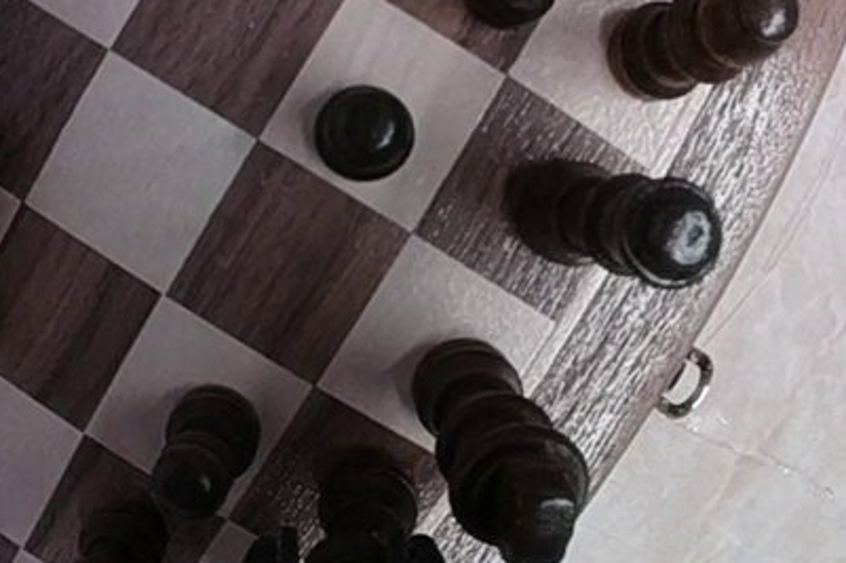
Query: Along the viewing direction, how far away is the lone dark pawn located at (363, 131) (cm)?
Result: 11.2 cm
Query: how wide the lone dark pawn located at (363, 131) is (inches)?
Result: 0.6 in
